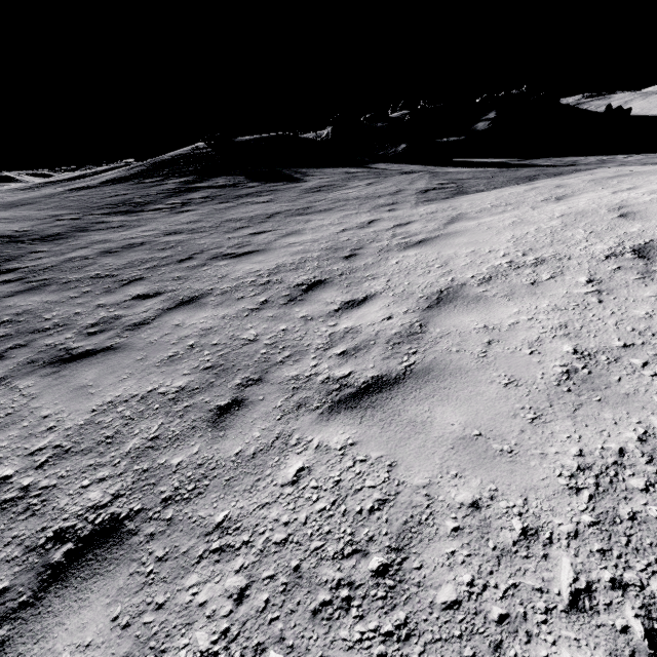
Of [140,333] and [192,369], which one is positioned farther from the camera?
[140,333]

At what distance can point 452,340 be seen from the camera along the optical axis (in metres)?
3.26

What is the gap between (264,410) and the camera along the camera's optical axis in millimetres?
3088

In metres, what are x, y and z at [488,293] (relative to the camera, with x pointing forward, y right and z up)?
(3.86, 1.87, 0.42)

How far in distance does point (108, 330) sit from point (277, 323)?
2823 millimetres

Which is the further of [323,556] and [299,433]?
[299,433]

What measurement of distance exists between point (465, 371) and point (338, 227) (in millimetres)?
6653

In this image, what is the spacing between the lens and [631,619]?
135cm

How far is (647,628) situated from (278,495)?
189 centimetres

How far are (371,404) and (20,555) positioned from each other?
2.66 metres

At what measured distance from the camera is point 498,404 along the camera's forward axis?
2.42 m

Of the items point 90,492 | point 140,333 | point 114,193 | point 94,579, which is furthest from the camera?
point 114,193

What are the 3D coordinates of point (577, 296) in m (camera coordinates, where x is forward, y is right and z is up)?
(3.31, 2.51, 0.33)

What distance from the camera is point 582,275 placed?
3611mm

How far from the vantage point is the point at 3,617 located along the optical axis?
1.92m

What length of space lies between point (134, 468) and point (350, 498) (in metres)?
1.84

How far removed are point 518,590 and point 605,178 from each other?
32.0 feet

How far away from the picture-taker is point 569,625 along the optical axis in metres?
1.38

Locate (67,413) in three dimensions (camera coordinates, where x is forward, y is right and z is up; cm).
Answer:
(346, -275, -89)

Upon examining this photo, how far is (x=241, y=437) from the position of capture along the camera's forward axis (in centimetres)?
284

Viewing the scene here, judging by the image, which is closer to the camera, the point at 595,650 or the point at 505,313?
the point at 595,650

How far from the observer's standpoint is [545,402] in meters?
2.33

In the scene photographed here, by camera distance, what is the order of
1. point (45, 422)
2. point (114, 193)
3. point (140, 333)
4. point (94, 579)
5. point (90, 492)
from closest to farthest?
point (94, 579) < point (90, 492) < point (45, 422) < point (140, 333) < point (114, 193)
